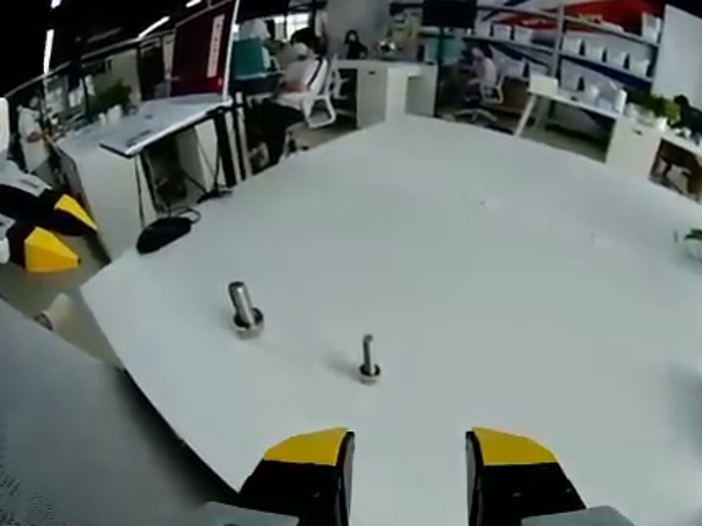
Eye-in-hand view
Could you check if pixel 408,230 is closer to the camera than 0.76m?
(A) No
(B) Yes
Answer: (B)
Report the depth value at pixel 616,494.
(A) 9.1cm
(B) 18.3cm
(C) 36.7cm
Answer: (B)
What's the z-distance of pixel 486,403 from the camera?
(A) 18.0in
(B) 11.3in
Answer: (B)
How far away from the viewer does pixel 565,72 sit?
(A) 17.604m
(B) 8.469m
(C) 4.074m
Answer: (C)
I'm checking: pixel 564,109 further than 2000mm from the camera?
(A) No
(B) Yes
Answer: (B)
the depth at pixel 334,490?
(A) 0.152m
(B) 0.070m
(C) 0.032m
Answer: (B)
